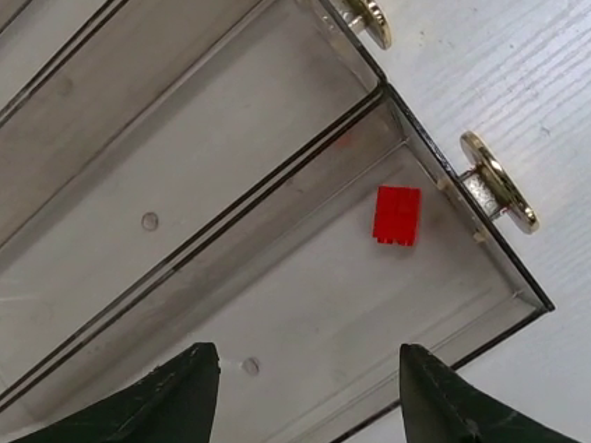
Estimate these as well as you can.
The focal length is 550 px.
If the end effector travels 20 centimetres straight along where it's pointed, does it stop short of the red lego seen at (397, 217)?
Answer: no
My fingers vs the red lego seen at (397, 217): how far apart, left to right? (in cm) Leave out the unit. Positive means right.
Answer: 3.4
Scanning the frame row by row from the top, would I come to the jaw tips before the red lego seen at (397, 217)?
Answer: no
